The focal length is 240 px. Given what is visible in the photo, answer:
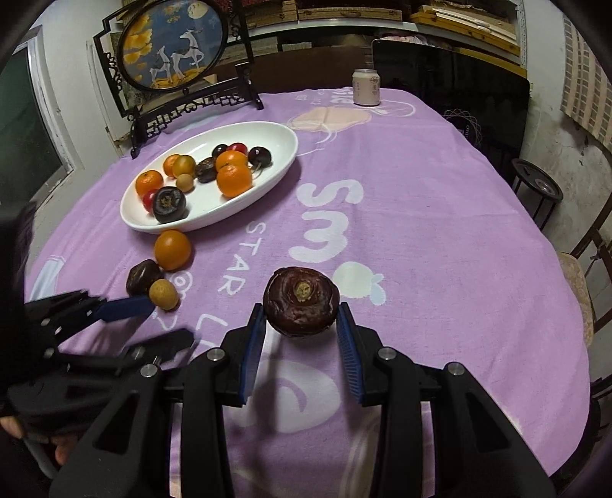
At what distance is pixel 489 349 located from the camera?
11.0 cm

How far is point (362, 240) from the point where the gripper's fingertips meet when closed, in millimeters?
92

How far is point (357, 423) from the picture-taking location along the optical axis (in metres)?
0.103

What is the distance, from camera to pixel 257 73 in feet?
3.237

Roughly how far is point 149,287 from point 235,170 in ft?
0.468

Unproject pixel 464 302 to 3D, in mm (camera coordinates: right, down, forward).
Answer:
(117, 38, 139)

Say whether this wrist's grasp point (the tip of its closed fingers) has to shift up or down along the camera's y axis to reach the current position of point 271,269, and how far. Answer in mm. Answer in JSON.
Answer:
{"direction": "up", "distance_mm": 21}

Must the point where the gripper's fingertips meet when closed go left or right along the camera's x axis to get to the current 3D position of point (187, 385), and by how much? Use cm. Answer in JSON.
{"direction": "left", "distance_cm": 3.8}

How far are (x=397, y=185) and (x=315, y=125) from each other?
22.4cm

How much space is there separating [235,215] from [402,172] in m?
0.200

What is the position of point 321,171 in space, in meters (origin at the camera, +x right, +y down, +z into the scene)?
(0.023, -0.095, 0.274)

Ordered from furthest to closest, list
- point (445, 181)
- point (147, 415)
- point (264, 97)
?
point (264, 97)
point (445, 181)
point (147, 415)

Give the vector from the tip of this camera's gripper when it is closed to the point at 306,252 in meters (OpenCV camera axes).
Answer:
(0.002, -0.034, 0.066)

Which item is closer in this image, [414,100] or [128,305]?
[128,305]

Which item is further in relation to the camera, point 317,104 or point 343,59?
point 343,59

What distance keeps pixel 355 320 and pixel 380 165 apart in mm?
202

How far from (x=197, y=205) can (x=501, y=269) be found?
12.49 inches

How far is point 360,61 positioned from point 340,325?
127.8cm

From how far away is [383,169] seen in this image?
0.853ft

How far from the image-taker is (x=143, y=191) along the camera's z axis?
265 mm

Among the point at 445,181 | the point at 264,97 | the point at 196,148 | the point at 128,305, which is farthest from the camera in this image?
the point at 264,97

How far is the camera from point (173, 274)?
0.197 metres

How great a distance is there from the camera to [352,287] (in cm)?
16.6

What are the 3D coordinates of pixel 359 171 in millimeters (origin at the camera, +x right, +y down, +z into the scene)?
(67, -92, 262)

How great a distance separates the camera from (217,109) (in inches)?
21.94

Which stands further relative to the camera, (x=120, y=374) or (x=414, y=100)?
(x=414, y=100)

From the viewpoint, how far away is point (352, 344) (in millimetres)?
87
